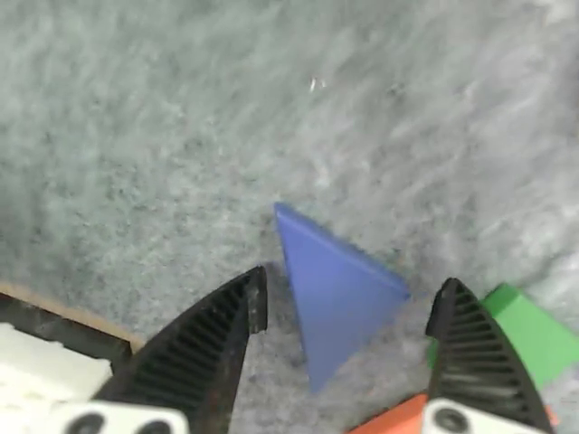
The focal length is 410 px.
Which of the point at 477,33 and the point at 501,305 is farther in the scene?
the point at 501,305

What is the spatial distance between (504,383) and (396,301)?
0.137 ft

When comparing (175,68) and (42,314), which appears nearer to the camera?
(175,68)

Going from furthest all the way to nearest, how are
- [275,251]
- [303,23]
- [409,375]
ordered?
[409,375] → [275,251] → [303,23]

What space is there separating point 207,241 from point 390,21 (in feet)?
0.242

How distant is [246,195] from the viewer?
111 millimetres

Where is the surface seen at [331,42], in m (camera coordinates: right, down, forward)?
(0.008, -0.041, 0.096)

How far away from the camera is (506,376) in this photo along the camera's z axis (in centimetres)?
8.4

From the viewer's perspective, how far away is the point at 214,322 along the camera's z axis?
9.9cm

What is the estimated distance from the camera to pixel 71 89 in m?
0.098

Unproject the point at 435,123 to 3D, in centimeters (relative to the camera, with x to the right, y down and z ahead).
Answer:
(3.5, -2.4, 10.4)

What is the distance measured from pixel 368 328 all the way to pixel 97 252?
0.083 metres

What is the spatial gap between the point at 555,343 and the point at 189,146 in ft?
0.398

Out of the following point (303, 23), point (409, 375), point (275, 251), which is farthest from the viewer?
point (409, 375)

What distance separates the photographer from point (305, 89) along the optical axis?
100 millimetres

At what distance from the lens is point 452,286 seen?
112mm

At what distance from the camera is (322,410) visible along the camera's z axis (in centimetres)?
14.7

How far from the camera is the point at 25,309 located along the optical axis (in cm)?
12.4

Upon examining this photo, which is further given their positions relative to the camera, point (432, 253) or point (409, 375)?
point (409, 375)

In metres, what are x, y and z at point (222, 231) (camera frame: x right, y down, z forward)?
(-0.022, 0.004, 0.115)

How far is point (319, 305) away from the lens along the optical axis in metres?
0.120

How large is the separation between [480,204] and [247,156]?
0.216ft

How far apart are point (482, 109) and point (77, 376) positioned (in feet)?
0.445
